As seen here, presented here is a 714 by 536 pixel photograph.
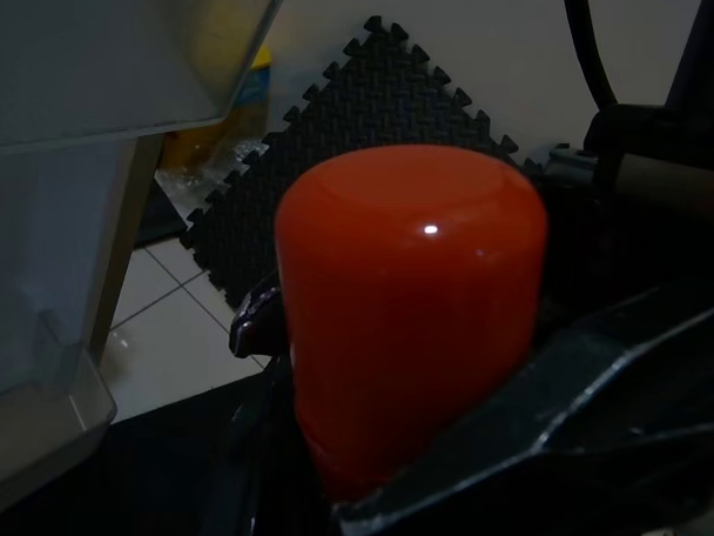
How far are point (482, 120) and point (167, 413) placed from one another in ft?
2.328

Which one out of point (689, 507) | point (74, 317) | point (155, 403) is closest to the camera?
point (689, 507)

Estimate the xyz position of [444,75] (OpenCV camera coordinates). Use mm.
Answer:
(154, -337, 821)

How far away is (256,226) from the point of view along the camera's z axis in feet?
2.911

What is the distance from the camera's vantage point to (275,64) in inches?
38.02

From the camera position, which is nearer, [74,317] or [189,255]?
[74,317]

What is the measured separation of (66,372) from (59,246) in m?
0.142

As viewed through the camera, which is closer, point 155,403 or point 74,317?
point 74,317

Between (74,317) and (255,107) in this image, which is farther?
(255,107)

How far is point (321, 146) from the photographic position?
862mm

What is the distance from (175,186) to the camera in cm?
94.7

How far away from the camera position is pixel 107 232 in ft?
1.054

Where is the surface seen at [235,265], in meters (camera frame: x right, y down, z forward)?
(-0.229, -0.005, 0.894)

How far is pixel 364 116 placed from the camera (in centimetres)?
84.7

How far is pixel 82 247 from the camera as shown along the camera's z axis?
1.058ft

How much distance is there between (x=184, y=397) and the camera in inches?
29.85

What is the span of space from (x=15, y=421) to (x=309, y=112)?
66.7 centimetres

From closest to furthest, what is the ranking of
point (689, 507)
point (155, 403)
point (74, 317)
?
1. point (689, 507)
2. point (74, 317)
3. point (155, 403)

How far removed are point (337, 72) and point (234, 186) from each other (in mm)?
286

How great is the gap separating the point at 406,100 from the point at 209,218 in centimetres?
42.8

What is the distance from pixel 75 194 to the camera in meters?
0.289

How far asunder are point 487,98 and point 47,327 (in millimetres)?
735

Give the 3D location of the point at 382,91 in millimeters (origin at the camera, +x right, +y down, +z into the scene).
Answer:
(46, -316, 841)
